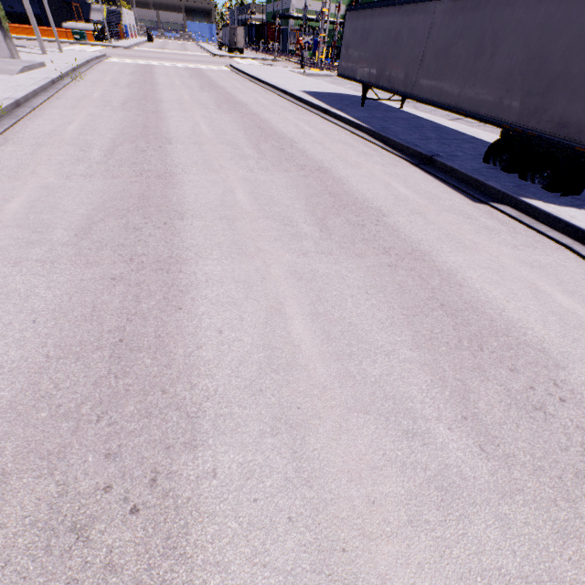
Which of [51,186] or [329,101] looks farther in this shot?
[329,101]

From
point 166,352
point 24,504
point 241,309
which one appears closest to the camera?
point 24,504

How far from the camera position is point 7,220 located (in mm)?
4469

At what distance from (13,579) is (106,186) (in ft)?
19.1

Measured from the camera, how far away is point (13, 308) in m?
3.14

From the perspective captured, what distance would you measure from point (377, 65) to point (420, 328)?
46.0 ft

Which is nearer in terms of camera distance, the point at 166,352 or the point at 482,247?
the point at 166,352

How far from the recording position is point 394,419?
2.53 m

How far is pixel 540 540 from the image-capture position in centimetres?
196

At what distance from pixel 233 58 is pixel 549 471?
2153 inches

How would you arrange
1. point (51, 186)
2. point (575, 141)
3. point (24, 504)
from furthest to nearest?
point (575, 141), point (51, 186), point (24, 504)

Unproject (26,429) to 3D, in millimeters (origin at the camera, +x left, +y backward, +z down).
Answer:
(2035, -2234, 1044)

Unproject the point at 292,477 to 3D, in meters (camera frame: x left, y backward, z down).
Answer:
(0.00, -2.13, 1.35)

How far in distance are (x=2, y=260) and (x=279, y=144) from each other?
292 inches

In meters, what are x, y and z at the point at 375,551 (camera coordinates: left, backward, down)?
(-0.52, -1.85, 1.64)

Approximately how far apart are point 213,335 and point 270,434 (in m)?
1.20

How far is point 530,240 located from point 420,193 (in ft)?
7.87

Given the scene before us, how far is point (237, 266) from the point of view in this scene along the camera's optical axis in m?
4.05

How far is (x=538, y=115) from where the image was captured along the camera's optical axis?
6.80 metres

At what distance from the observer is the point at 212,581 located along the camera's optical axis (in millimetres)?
1689

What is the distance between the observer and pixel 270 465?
218 cm

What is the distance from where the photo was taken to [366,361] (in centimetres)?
298

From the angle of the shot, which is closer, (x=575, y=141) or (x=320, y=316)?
(x=320, y=316)
